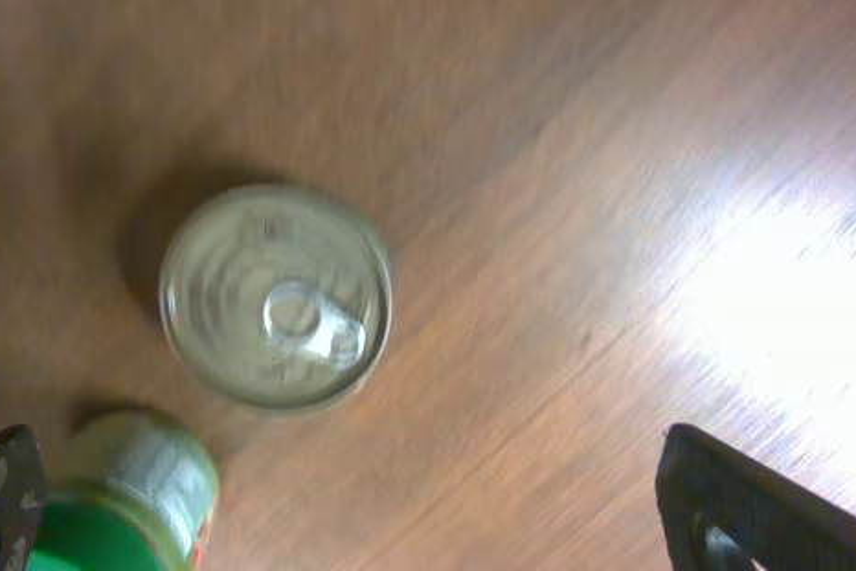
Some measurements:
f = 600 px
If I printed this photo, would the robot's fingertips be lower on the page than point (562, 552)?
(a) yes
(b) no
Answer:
b
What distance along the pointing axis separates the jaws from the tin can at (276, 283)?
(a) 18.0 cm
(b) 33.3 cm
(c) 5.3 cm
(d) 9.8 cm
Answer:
d
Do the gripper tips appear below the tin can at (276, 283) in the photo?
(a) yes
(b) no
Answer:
a
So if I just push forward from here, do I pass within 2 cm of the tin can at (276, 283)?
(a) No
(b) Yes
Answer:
a
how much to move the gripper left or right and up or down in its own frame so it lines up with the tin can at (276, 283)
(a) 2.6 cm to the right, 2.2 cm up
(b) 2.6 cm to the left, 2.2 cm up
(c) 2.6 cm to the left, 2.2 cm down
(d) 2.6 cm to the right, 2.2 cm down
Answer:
c
